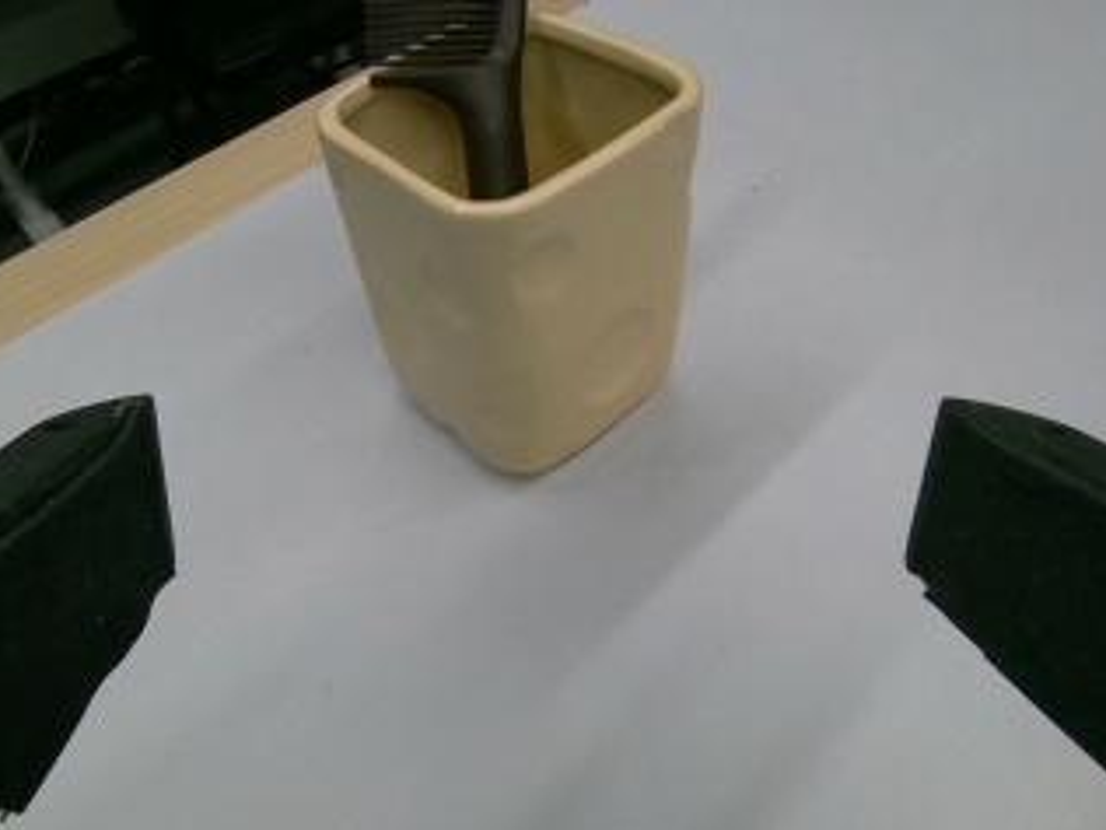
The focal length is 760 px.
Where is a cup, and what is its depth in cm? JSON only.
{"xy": [526, 264], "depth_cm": 17.9}
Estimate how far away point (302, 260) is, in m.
0.341
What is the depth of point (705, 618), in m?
0.216
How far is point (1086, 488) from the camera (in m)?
0.070
